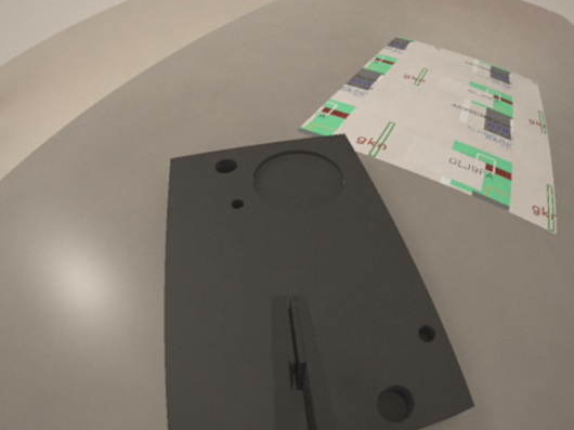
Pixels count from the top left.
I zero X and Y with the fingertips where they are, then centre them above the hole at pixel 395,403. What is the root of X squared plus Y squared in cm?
5.2 cm
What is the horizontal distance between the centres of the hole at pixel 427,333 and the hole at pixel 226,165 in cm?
14.7 cm
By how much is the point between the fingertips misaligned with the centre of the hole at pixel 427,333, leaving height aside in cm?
6.0 cm
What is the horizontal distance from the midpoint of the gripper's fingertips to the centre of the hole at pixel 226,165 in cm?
11.4 cm
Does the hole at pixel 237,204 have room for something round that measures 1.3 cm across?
no
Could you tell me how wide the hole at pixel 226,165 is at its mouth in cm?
1.4 cm
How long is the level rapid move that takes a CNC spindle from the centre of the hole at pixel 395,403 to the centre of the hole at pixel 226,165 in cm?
16.0 cm
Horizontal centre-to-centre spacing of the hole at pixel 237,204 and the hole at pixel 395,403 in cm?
12.6 cm
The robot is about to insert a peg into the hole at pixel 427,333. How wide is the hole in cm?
0.8 cm
